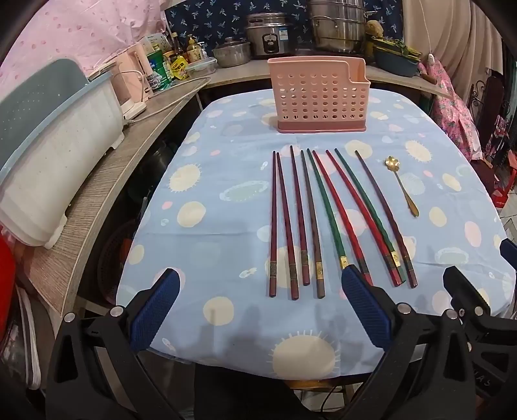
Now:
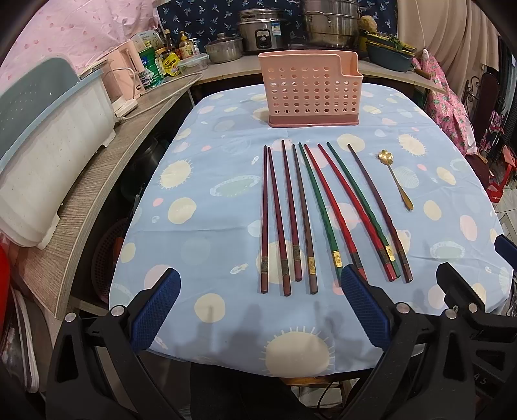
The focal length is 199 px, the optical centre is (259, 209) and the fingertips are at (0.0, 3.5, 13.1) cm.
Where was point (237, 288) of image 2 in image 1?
[245, 292]
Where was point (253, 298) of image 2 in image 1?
[261, 301]
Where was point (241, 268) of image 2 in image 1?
[250, 272]
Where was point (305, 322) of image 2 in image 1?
[313, 326]
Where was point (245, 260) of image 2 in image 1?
[253, 264]
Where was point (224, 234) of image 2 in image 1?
[233, 238]
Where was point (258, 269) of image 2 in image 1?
[267, 273]
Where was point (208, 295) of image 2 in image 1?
[218, 298]
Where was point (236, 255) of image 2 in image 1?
[245, 259]
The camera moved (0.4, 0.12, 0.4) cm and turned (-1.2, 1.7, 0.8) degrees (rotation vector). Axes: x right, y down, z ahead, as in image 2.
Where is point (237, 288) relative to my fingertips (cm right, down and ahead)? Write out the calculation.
Match in image 1: (245, 292)
Lens distortion: small
With the camera's turn undone = (245, 292) rotated by (1.2, -1.7, -0.8) degrees = (240, 288)
Shift in x = 240 - 237 = 3 px, too small to triangulate
Depth ≈ 20.0 cm
Right of the camera ≈ -2.4 cm
Down from the camera ≈ 8.5 cm
Offset = (right, down, depth) - fingertips = (-2.4, 8.5, 20.0) - (0.0, 3.5, 13.1) = (-2.4, 5.0, 6.9) cm
Between the fingers? no
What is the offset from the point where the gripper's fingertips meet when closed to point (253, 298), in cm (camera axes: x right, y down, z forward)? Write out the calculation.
Match in image 1: (261, 301)
Lens distortion: small
With the camera's turn undone = (261, 301) rotated by (1.2, -1.7, -0.8) degrees = (256, 296)
Shift in x = 256 - 253 = 3 px, too small to triangulate
Depth ≈ 19.2 cm
Right of the camera ≈ -0.6 cm
Down from the camera ≈ 9.2 cm
Offset = (right, down, depth) - fingertips = (-0.6, 9.2, 19.2) - (0.0, 3.5, 13.1) = (-0.6, 5.7, 6.1) cm
Between the fingers? no
